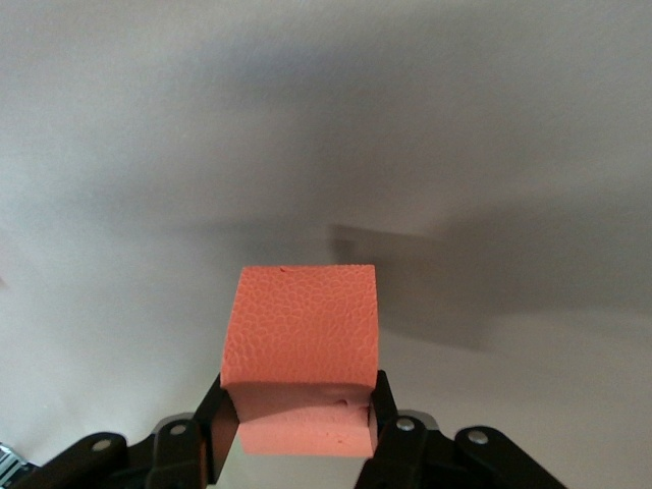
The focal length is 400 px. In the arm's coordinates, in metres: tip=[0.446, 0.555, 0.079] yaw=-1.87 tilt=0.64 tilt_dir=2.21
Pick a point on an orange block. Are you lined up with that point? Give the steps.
Orange block: at (300, 336)
Spot straight below the gripper: (302, 389)
Gap right in the image ~ -0.001 m
Gap up in the image ~ 0.028 m
Image right, in the arm's axes = (cos(yaw), sin(yaw)) = (cos(-1.87), sin(-1.87)) = (-0.295, -0.956)
Image up, in the arm's axes = (-sin(yaw), cos(yaw)) = (0.956, -0.295)
Move = gap right * image right + gap up * image up = -0.001 * (-0.295, -0.956) + 0.028 * (0.956, -0.295) = (0.027, -0.007) m
New position = tip + move = (0.446, 0.555) + (0.027, -0.007) = (0.473, 0.548) m
Length of the move = sqrt(0.027**2 + (-0.007)**2) = 0.028 m
Lined up (within 0.02 m)? 0.028 >= 0.02, so no
